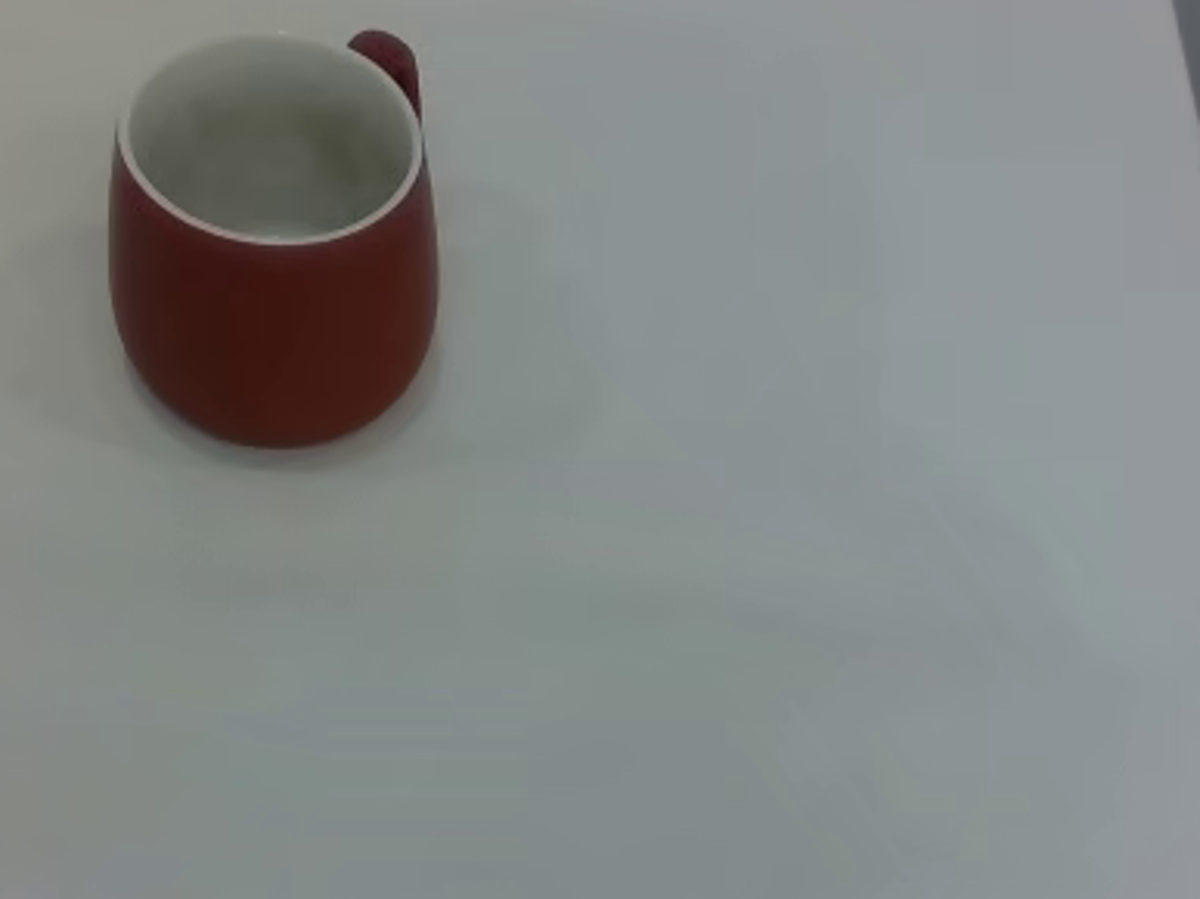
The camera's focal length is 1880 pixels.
Please check if the red cup at 274,255's width goes beyond 110 mm.
=> Nope
I'd like the distance from the camera to the red cup at 274,255. I need it in millimetres.
=> Depth: 490 mm.
